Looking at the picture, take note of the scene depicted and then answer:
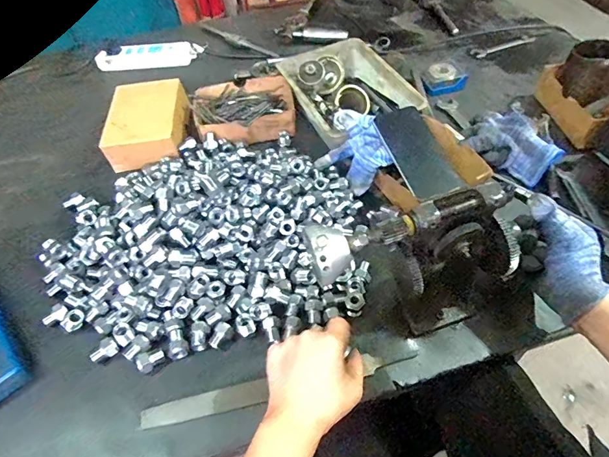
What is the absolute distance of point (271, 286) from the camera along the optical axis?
488mm

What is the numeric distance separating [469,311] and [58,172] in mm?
700

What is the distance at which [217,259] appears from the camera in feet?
1.70

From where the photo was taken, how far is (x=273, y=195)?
0.57 meters

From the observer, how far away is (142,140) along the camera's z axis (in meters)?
0.64

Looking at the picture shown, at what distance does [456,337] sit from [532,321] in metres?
0.09

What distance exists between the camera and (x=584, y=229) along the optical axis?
416 mm

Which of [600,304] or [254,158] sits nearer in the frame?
[600,304]

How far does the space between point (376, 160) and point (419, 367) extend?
28.9 centimetres

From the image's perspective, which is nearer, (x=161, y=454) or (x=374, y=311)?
(x=161, y=454)

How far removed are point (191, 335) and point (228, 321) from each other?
0.05 meters

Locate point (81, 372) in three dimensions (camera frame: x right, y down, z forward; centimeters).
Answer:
(-25.2, 16.2, 44.8)

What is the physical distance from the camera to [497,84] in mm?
759

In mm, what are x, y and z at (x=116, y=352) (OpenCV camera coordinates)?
(-217, 143, 459)

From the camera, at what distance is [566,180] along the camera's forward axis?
589 mm

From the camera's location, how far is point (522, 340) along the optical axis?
0.46 m

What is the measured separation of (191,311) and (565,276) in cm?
41.5

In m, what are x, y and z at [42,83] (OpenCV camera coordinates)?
(-0.579, -0.321, 0.880)

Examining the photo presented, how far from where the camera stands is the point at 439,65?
76.2 centimetres

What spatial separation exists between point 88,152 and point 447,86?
674 millimetres

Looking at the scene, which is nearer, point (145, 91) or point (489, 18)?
point (145, 91)

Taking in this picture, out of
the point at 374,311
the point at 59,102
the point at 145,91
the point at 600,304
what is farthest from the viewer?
the point at 59,102

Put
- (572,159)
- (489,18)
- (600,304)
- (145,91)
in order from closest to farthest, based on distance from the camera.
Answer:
(600,304) → (572,159) → (145,91) → (489,18)
